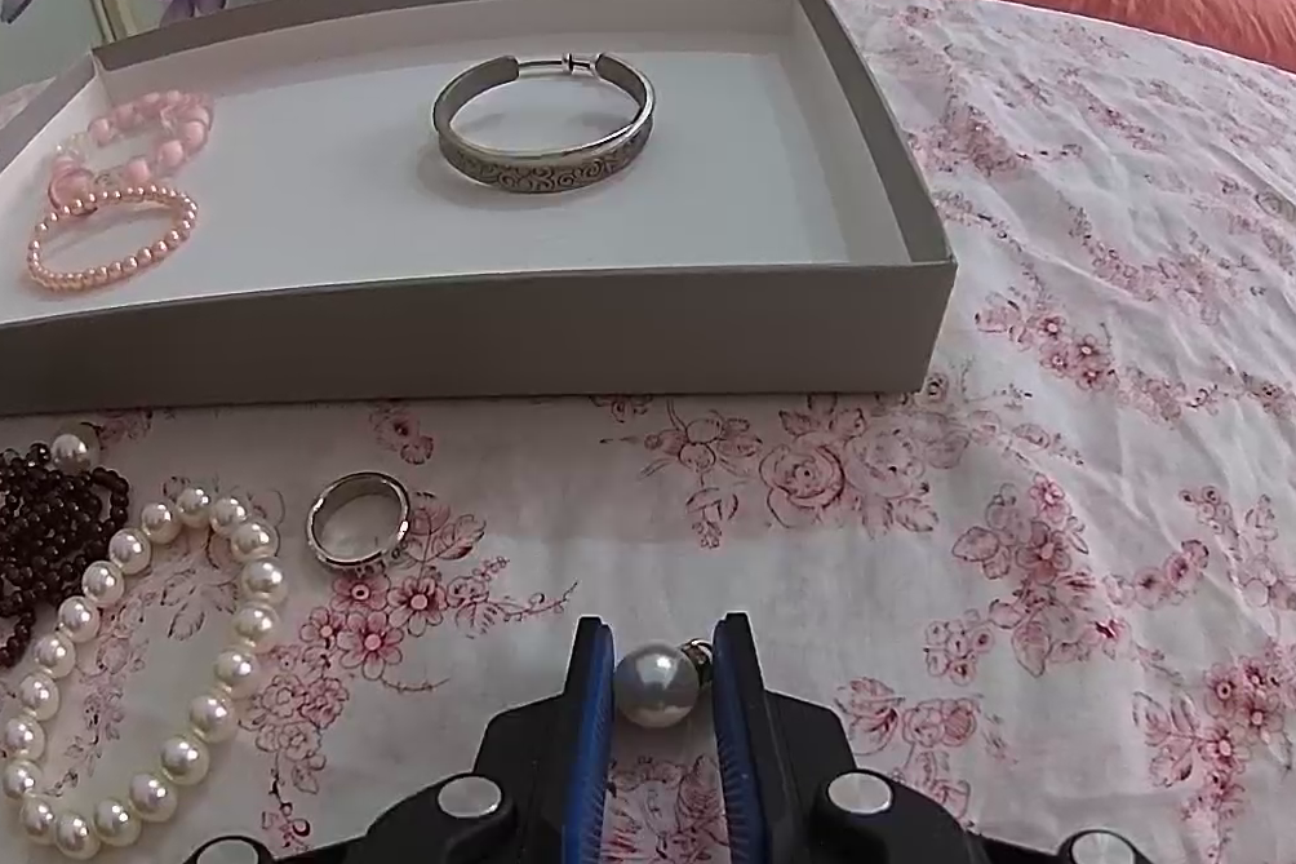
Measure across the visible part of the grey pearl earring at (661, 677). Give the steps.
Physical span ≈ 1.4 cm
Edge pixels: (661, 643), (661, 729)
Span in the image = 729 − 643 = 86 px
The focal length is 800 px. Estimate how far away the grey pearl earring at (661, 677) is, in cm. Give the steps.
Depth = focal length × physical span / span in the image = 800 × 1.4 / 86 = 13.0 cm
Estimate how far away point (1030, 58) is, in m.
0.294
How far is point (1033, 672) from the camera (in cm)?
12.5
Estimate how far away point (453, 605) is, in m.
0.136
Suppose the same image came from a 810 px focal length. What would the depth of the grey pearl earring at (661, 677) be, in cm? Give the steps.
Depth = focal length × physical span / span in the image = 810 × 1.4 / 86 = 13.2 cm
